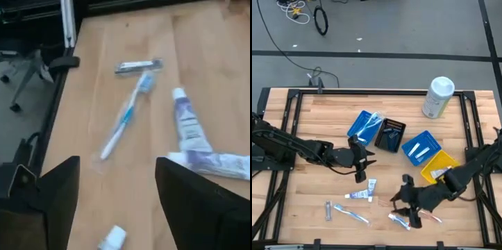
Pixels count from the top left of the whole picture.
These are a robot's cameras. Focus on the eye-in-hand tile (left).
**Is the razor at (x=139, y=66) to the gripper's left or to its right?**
Right

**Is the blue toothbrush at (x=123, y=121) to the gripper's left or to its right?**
Right

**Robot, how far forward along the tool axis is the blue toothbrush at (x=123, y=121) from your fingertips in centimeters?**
21.1 centimeters

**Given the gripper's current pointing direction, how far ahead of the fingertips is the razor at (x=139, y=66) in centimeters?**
30.0 centimeters

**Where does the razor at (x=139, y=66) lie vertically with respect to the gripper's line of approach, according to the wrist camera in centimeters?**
Up by 1.6 centimeters

